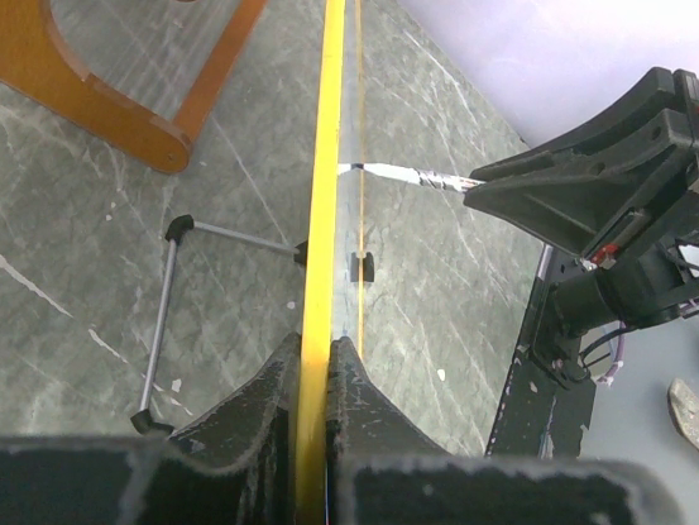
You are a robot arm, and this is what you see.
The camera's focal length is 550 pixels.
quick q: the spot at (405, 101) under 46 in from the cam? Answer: Yes.
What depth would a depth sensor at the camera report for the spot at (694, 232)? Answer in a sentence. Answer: The camera is 12.0 in from the spot at (694, 232).
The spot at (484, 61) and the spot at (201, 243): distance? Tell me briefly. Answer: roughly 22.3 in
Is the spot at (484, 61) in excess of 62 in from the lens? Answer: No.
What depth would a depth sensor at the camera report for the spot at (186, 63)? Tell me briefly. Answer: Approximately 17.9 in.
